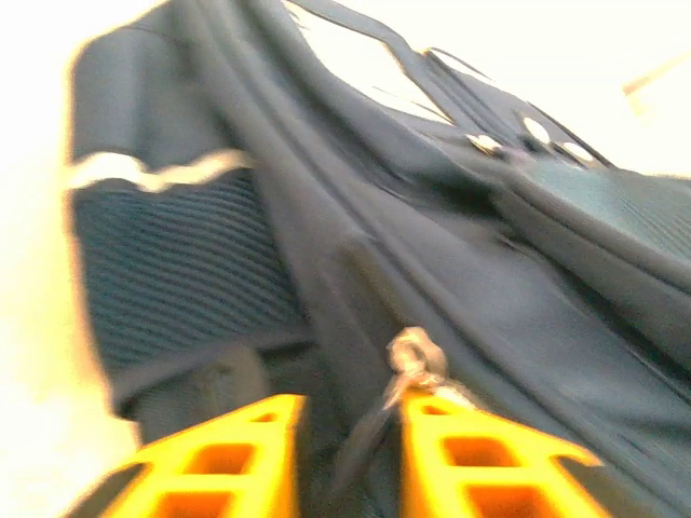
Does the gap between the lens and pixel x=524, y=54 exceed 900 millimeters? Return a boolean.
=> false
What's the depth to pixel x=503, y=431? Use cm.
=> 7.1 centimeters
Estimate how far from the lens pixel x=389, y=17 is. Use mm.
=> 409 millimeters
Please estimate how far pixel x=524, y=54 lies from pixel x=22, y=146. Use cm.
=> 57.3 centimeters
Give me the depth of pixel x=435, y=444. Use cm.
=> 6.7 centimeters
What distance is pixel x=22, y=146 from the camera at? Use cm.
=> 20.1 centimeters
